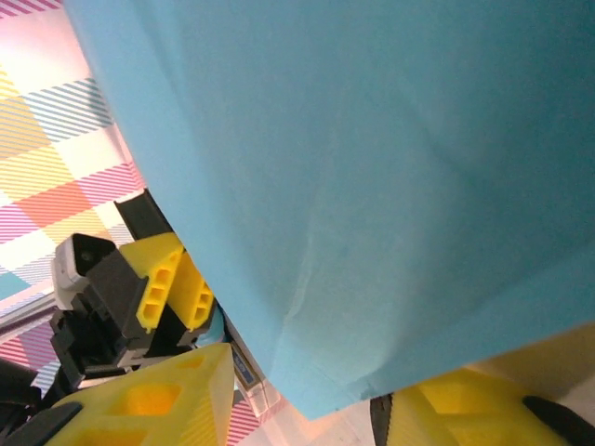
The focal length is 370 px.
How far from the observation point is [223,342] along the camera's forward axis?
0.405 metres

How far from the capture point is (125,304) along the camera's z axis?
223mm

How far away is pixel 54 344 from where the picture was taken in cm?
23.8

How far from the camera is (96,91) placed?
464mm

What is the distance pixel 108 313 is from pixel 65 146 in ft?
1.214

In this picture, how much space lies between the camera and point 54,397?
10.03 inches

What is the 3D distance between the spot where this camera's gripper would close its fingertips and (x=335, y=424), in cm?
13.4

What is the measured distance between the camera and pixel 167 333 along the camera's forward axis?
277 millimetres

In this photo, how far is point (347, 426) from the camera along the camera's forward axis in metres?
0.179

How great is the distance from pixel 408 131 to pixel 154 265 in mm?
204

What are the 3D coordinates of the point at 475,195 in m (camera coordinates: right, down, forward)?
(0.028, -0.004, 0.057)

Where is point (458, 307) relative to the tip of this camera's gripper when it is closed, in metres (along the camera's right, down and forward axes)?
(0.030, -0.019, -0.023)

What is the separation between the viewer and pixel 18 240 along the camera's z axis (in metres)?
0.605

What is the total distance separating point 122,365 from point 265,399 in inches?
9.01

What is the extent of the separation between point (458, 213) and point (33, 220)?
695 mm

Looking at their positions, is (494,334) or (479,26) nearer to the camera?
(479,26)

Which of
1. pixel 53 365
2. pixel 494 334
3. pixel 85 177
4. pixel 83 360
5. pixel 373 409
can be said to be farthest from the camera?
pixel 53 365

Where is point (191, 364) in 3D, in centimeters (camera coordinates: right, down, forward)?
(-2.2, 3.1, 8.0)

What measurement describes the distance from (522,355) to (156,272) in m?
0.212

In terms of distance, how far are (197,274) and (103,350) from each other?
0.078 meters

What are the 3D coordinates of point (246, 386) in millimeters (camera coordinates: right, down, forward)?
(-49, 171, 383)

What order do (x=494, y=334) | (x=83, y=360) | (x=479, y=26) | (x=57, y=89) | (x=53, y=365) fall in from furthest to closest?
1. (x=53, y=365)
2. (x=57, y=89)
3. (x=83, y=360)
4. (x=494, y=334)
5. (x=479, y=26)

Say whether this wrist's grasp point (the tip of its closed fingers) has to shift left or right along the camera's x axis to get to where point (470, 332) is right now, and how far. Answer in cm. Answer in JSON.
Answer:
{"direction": "right", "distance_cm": 3.3}

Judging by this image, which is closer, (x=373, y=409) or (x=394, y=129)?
(x=394, y=129)

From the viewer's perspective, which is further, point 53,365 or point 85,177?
point 53,365

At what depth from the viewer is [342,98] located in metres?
0.073

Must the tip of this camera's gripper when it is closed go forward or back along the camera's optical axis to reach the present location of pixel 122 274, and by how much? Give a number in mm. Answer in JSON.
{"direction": "forward", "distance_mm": 139}
